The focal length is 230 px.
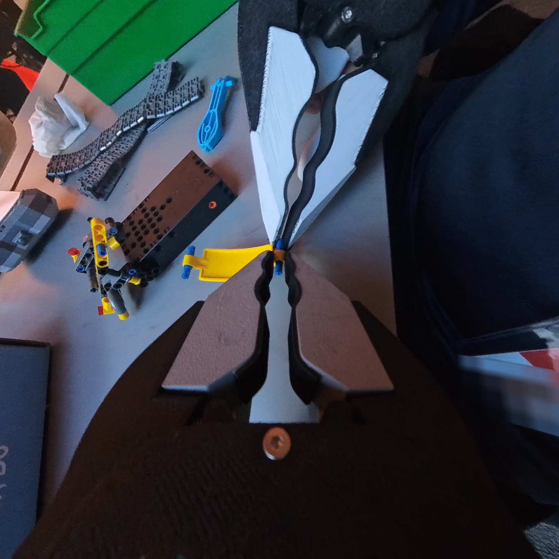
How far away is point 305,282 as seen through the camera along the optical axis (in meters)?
0.11

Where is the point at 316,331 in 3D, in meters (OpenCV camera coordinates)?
(0.013, 0.018, 0.082)

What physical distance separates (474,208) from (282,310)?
0.448 ft

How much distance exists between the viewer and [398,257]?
8.04 inches

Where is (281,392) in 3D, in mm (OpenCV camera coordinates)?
(1, 69, 144)

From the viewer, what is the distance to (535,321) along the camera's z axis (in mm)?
122

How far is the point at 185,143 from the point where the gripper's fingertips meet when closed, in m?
0.20

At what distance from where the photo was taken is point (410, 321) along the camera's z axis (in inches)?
7.75

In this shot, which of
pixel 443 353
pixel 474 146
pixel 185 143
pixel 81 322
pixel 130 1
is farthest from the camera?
pixel 130 1

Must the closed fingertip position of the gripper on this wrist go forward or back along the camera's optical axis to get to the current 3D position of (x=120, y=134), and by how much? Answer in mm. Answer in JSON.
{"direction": "forward", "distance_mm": 152}

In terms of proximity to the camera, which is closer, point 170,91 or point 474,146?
point 474,146

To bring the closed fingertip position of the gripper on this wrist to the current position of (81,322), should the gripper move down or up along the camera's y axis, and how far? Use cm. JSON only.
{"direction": "down", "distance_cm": 5.7}

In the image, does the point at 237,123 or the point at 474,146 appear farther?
the point at 237,123

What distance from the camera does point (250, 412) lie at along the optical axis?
0.15 metres

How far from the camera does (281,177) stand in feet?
0.43

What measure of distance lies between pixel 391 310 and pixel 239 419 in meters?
0.11

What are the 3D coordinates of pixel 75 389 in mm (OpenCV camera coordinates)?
(-181, 97, 208)

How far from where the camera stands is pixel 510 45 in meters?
0.40

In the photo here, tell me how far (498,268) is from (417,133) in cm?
17.1

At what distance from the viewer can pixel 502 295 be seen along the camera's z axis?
0.439ft

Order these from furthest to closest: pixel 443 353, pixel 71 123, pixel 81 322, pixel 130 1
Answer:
pixel 71 123
pixel 130 1
pixel 81 322
pixel 443 353

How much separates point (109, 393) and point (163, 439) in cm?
2.4

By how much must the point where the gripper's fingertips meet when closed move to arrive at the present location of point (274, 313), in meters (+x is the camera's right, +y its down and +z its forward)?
(-0.003, 0.038, 0.009)

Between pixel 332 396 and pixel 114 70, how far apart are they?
48.8cm

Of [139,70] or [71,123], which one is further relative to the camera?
[71,123]

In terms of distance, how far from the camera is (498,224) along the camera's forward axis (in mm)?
132

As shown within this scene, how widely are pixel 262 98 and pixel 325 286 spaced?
0.10 metres
